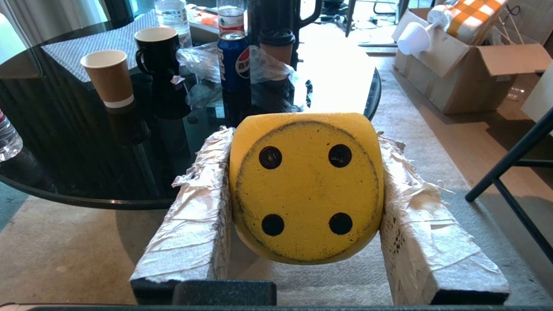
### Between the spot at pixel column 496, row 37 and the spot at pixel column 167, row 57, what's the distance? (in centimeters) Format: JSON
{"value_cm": 143.5}

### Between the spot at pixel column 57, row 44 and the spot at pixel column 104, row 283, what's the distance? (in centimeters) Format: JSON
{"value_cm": 67.9}

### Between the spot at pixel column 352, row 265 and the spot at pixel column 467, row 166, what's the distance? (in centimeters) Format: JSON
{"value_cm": 66.6}

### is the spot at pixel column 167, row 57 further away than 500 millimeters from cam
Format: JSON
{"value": true}

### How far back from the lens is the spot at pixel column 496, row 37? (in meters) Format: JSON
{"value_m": 1.330}

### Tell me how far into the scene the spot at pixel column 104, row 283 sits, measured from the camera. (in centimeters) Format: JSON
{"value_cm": 77.0}

